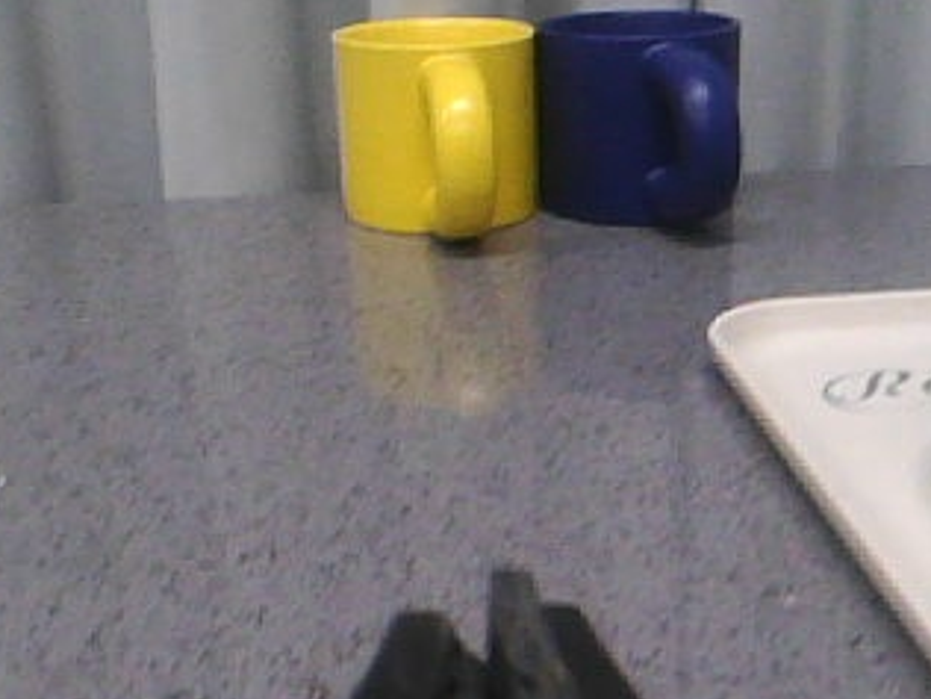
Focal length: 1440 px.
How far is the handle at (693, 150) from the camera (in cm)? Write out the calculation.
Real span ~ 6.7 cm
Opposite edges: (691, 48), (695, 219)
Span in pixels = sqrt((695 - 691)**2 + (219 - 48)**2) = 171 px
Depth = focal length * real span / span in pixels = 1440 * 6.7 / 171 = 56.4 cm
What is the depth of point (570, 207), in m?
0.63
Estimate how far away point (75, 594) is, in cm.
33.2
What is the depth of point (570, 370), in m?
0.46
